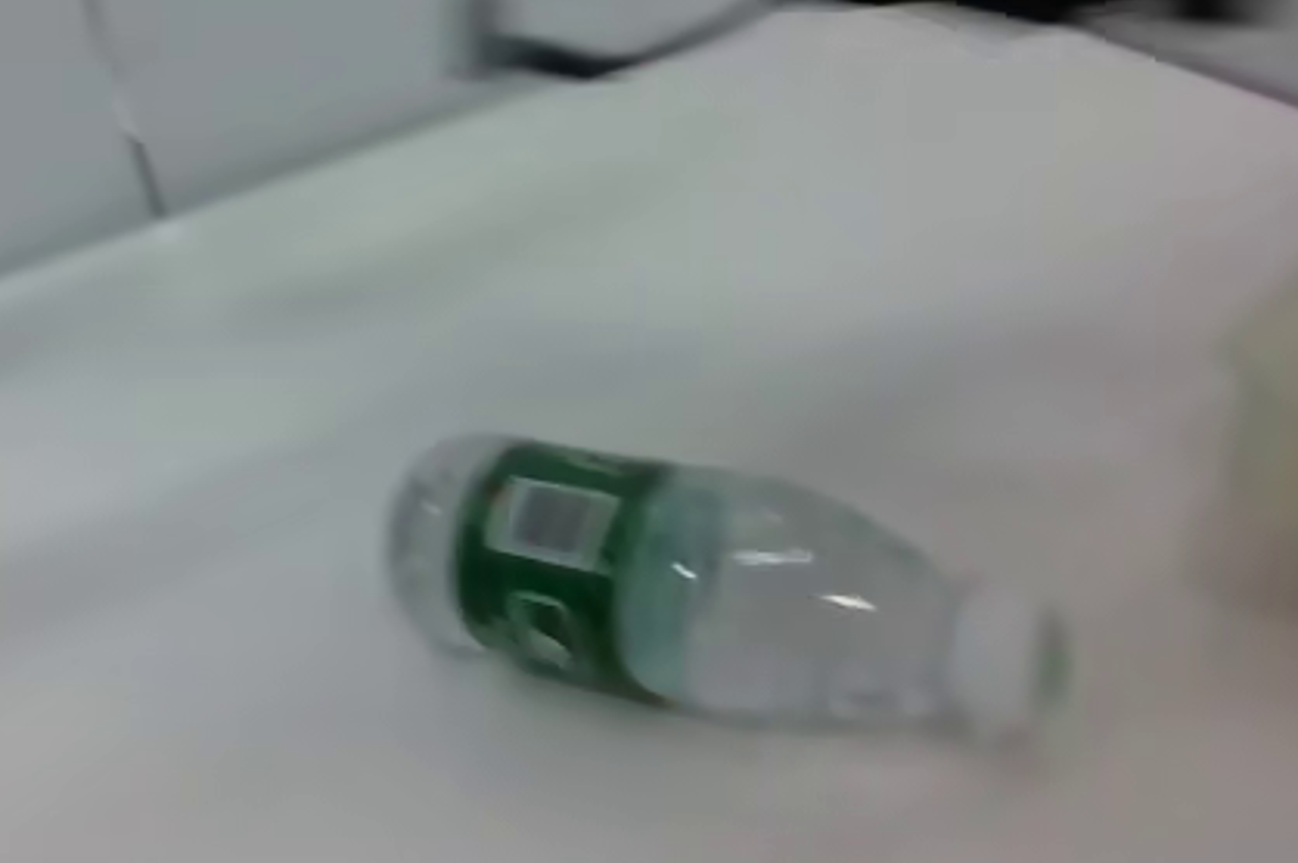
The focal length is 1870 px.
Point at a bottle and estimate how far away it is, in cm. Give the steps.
Location: (718, 588)
Endpoints: (385, 540), (1062, 653)
Size in pixels = √((1062 − 385)² + (653 − 540)²) = 686 px
Physical size ≈ 18.1 cm
Depth = focal length × physical size ÷ size in pixels = 1870 × 18.1 ÷ 686 = 49.3 cm
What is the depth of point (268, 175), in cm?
93.9
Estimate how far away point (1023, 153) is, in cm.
74.8
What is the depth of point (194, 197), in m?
0.93
